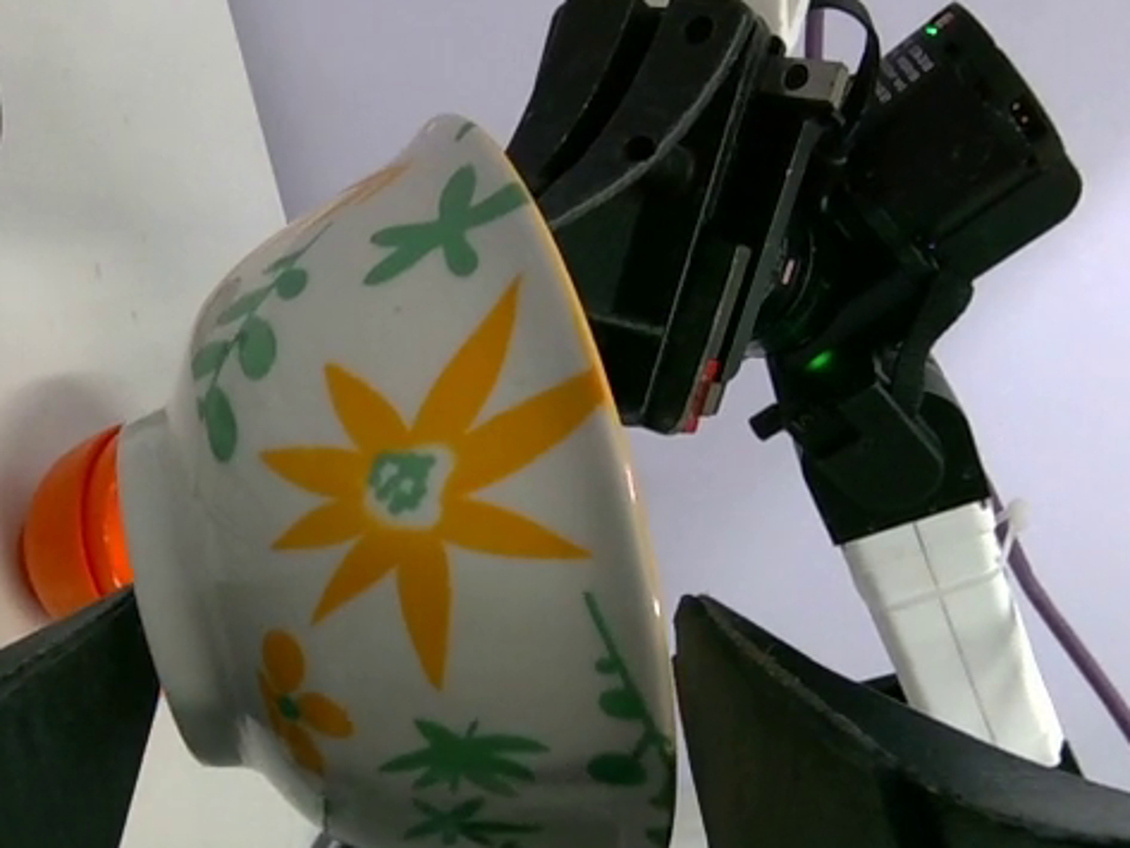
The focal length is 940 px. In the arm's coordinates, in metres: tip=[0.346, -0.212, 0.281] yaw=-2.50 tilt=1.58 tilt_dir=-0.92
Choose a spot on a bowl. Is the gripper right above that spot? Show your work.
Bowl: at (397, 593)
Going straight down, the gripper lands: left of the image
Error right in the image ≈ -0.038 m (measured parallel to the ground, though from here the point appears right of the landing spot)
Error up in the image ≈ -0.025 m
Image right, in the arm's axes = (cos(yaw), sin(yaw)) = (cos(-2.50), sin(-2.50)) = (-0.801, -0.598)
Image up, in the arm's axes = (-sin(yaw), cos(yaw)) = (0.598, -0.801)
Move = error right × image right + error up × image up = -0.038 × (-0.801, -0.598) + (-0.025) × (0.598, -0.801) = (0.015, 0.043) m
Target = tip + move = (0.346, -0.212) + (0.015, 0.043) = (0.361, -0.169) m
Length of the move = √(0.015² + 0.043²) = 0.046 m
Lined up (within 0.02 m)? 0.046 ≥ 0.02, so no
